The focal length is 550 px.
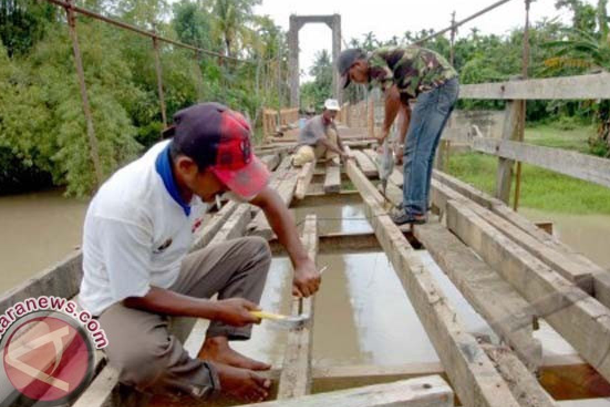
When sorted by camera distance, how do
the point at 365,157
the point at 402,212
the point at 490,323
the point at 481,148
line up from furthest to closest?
the point at 365,157, the point at 481,148, the point at 402,212, the point at 490,323

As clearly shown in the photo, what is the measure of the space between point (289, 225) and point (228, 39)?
85.6ft

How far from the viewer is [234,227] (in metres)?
3.22

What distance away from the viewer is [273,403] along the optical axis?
47.5 inches

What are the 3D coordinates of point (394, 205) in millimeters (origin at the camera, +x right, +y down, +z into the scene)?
(636, 12, 3852)

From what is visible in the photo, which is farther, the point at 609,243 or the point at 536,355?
the point at 609,243

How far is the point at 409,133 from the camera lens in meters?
3.18

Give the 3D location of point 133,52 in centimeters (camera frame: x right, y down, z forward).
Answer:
(-425, -375, 1357)

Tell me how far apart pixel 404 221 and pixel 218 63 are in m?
18.0

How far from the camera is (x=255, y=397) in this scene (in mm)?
1712

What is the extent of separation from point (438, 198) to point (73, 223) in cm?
950

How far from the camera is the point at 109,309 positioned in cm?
173

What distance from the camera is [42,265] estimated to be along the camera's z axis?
8.75 meters

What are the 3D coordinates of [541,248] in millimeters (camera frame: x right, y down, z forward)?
(1046, 201, 2412)

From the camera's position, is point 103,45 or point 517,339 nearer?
point 517,339

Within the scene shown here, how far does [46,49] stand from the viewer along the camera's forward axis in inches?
464

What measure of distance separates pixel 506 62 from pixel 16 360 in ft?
71.6

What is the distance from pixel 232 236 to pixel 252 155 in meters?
1.50

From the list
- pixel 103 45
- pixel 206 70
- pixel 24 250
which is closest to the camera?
pixel 24 250

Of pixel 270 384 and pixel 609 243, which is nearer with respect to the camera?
pixel 270 384

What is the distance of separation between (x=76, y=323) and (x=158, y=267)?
0.34 metres

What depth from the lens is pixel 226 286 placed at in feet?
7.07

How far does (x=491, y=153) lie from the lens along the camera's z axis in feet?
12.7
